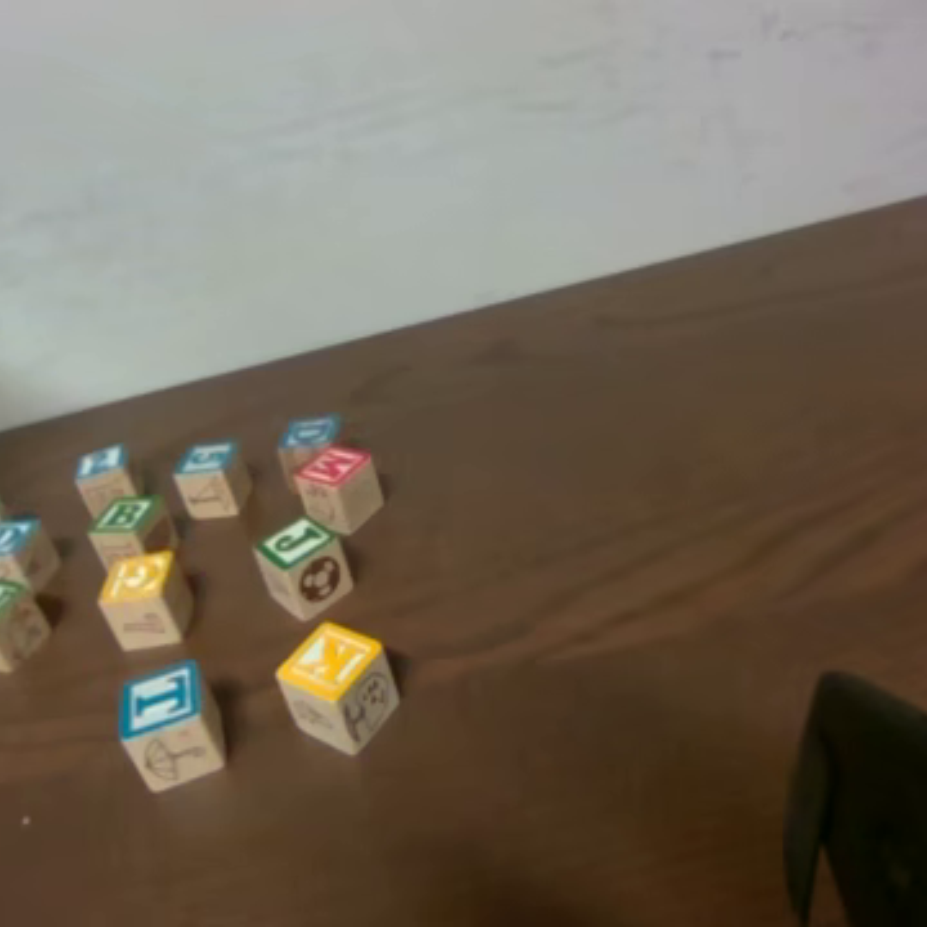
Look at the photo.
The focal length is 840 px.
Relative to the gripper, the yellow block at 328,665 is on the left.
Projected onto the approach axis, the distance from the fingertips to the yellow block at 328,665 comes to 170 mm.
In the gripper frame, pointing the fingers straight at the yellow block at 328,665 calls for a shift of 14 mm to the left and 120 mm down.
